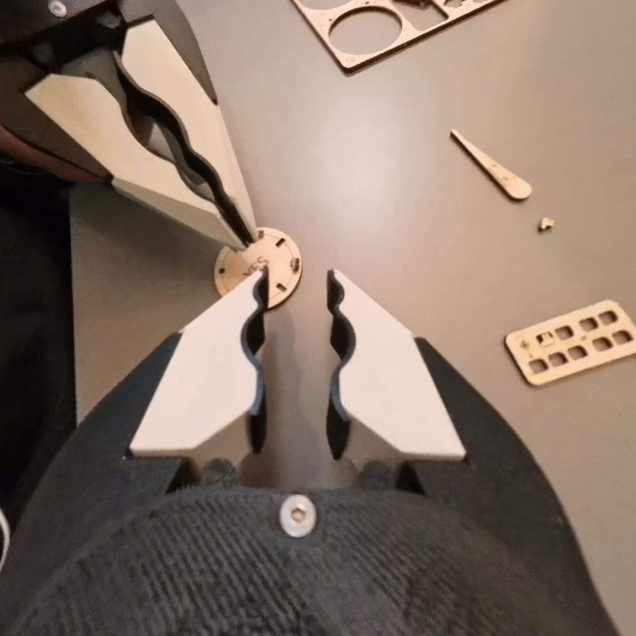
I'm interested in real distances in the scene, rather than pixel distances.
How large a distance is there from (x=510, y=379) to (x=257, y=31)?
307mm

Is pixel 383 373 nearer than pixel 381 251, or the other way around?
pixel 383 373

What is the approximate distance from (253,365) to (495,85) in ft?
0.779

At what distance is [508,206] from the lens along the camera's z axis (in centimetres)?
17.7

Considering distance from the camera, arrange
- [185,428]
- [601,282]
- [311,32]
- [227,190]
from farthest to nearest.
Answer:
1. [311,32]
2. [601,282]
3. [227,190]
4. [185,428]

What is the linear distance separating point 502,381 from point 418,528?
0.126 metres

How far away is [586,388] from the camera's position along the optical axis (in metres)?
0.151

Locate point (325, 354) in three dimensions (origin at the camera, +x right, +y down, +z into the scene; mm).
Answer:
(3, 18, 167)

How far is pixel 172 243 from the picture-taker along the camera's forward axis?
193 mm

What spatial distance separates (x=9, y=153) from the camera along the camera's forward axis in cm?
18.0

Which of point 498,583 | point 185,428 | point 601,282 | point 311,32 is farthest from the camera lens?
point 311,32

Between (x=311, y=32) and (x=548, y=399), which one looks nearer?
(x=548, y=399)

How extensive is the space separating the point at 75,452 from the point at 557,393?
0.181 m

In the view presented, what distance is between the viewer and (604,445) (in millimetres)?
145

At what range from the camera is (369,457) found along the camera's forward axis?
7.3 cm

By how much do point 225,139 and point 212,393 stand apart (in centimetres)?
12.4

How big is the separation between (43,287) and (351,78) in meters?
0.255

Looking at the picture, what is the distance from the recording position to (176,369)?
8.0 cm

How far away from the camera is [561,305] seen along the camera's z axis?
0.161 metres

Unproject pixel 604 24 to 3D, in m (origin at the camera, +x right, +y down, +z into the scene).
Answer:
(0.183, -0.189, 0.201)

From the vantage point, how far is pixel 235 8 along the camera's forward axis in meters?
0.247

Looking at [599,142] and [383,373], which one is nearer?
[383,373]

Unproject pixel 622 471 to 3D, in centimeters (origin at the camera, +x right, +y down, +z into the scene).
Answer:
(12.5, 6.3, 14.2)
